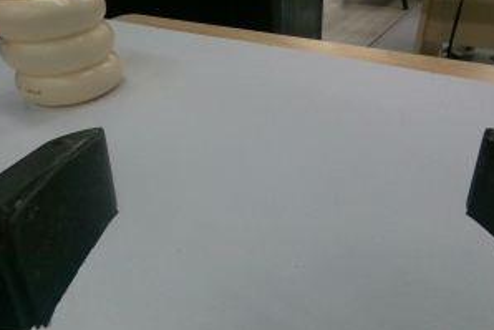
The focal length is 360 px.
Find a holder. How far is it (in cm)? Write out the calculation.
Pixel: (53, 40)
Endpoints: (5, 62), (105, 20)
Size in the image = √((105 − 5)² + (62 − 20)²) = 108 px
Real size ≈ 9.7 cm
Depth = focal length × real size ÷ size in the image = 360 × 9.7 ÷ 108 = 32.3 cm
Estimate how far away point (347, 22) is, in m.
2.880
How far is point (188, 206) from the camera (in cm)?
23.1
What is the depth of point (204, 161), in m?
0.270
